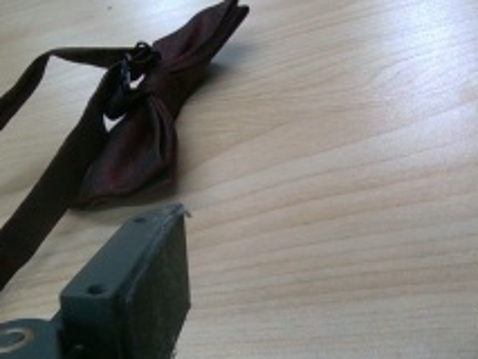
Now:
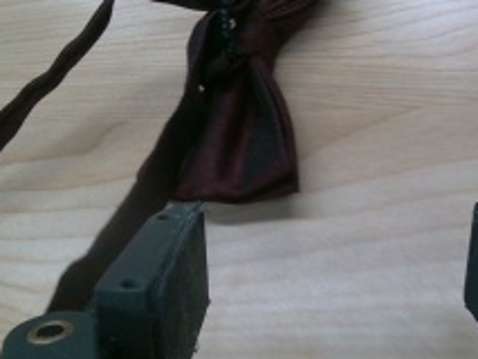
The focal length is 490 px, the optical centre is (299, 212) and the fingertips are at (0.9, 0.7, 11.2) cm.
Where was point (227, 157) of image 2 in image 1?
[120, 166]
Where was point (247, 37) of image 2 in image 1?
[149, 83]
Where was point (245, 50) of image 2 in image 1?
[143, 90]
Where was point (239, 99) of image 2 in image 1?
[137, 126]
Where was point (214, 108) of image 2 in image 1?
[115, 132]
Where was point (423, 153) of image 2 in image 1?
[285, 153]
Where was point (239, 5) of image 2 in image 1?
[141, 60]
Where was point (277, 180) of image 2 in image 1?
[154, 176]
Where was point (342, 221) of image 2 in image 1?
[213, 209]
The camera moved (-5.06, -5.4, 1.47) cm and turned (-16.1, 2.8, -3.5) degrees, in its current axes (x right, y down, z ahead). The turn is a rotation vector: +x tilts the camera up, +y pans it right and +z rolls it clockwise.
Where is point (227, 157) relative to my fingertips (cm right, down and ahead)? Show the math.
In image 1: (120, 166)
Lens distortion: small
Corrected for the turn = (120, 166) rotated by (16.1, -2.8, 3.5) degrees = (86, 4)
Disparity in y = 4 − 157 = -153 px
Pixels from centre = 4 − 212 = -208 px
Depth = (focal length × move down − pixels from centre × move ahead) / disparity = (490 × (-5.4) − (-208) × 1.47) / (-153) = (-2646 − (-305.76)) / (-153) = -2340.24 / (-153) = 15.3 cm
Right of the camera = (x − centre x) × depth / focal length = (227 − 299) × 15.3 / 490 = -2.2 cm
Down from the camera = (y − centre y) × depth / focal length = (157 − 212) × 15.3 / 490 = -1.7 cm
From the fingertips = (right, down, depth) − fingertips = (-2.2, -1.7, 15.3) − (0.9, 0.7, 11.2) = (-3.1, -2.4, 4.1) cm
If I closed now, would that point be between the fingertips? no
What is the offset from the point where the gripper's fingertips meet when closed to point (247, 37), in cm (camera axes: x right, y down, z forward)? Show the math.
In image 1: (149, 83)
Lens distortion: small
Corrected for the turn = (149, 83) rotated by (16.1, -2.8, 3.5) degrees = (115, -96)
Disparity in y = -96 − 37 = -133 px
Pixels from centre = -96 − 212 = -308 px
Depth = (focal length × move down − pixels from centre × move ahead) / disparity = (490 × (-5.4) − (-308) × 1.47) / (-133) = (-2646 − (-452.76)) / (-133) = -2193.24 / (-133) = 16.5 cm
Right of the camera = (x − centre x) × depth / focal length = (247 − 299) × 16.5 / 490 = -1.8 cm
Down from the camera = (y − centre y) × depth / focal length = (37 − 212) × 16.5 / 490 = -5.9 cm
From the fingertips = (right, down, depth) − fingertips = (-1.8, -5.9, 16.5) − (0.9, 0.7, 11.2) = (-2.7, -6.6, 5.3) cm
If I closed now, would that point be between the fingertips? no
